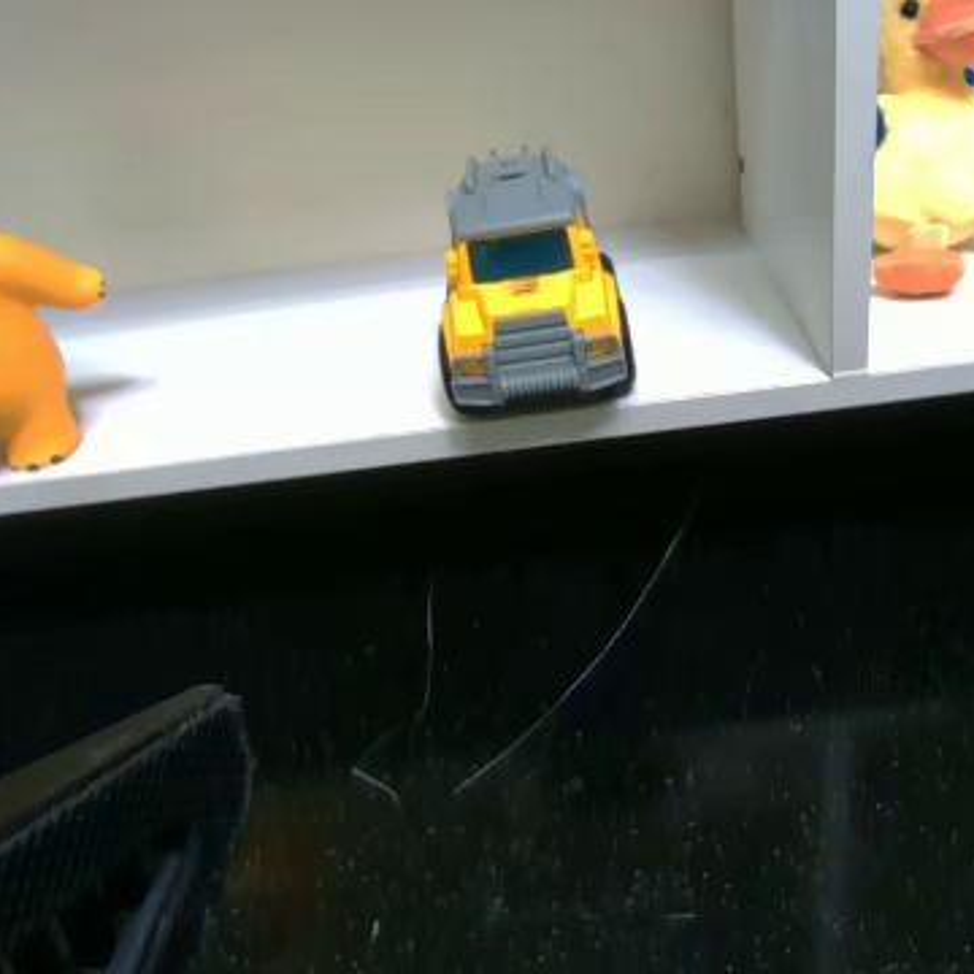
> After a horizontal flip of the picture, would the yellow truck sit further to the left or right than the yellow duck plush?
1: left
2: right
2
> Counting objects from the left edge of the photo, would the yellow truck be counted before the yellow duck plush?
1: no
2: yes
2
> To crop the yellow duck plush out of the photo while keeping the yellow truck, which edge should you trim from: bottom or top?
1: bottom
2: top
2
